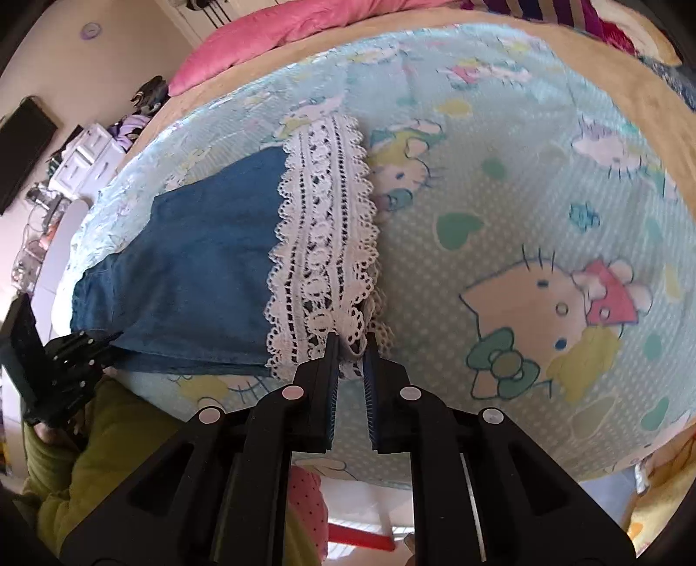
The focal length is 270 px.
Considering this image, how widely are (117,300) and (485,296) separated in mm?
386

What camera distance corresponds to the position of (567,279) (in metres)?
0.107

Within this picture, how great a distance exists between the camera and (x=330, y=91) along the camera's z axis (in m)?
0.290

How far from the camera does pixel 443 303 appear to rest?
0.130m

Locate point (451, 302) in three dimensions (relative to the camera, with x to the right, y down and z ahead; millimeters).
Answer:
(53, 12, 129)

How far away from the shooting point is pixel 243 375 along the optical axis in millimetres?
156

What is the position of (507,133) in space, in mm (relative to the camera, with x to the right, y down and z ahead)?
(127, -114, 162)

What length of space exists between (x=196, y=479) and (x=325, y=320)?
3.89 inches

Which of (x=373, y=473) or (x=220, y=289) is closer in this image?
(x=373, y=473)

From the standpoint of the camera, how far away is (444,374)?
11.5cm

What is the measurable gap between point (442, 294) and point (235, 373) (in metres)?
0.136

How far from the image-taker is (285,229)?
175mm

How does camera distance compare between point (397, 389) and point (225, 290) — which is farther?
point (225, 290)

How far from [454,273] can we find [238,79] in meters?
0.762

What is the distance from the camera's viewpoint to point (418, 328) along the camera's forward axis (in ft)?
0.425

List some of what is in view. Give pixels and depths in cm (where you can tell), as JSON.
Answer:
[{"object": "lace hem", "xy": [322, 231]}, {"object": "pale blue printed sheet", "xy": [544, 218], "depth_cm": 12.6}, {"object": "denim", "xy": [196, 257], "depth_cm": 20.9}]

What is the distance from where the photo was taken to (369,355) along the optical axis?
0.331 feet
